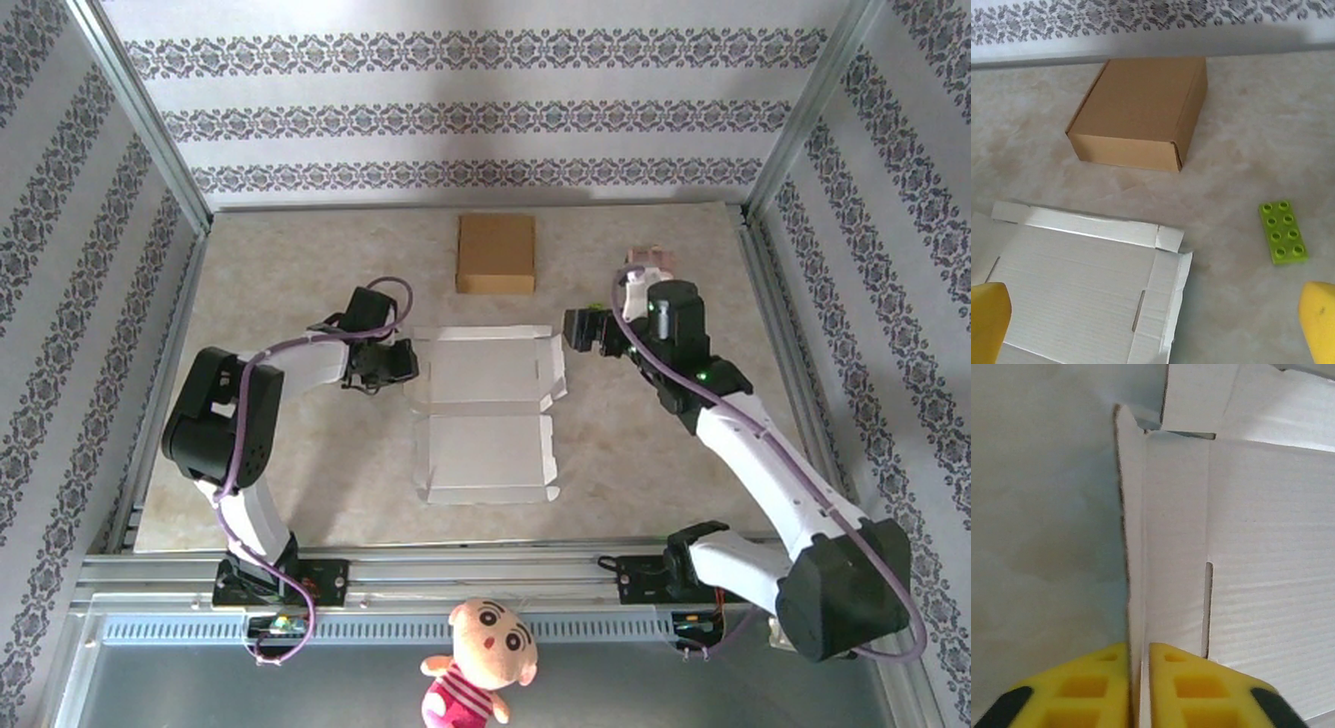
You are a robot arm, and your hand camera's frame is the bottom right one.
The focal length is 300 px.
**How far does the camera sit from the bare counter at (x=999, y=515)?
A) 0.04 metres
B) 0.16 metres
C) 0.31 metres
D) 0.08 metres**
D) 0.08 metres

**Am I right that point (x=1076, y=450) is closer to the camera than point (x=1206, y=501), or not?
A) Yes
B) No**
A) Yes

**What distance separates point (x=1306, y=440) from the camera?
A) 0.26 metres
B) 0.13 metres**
B) 0.13 metres

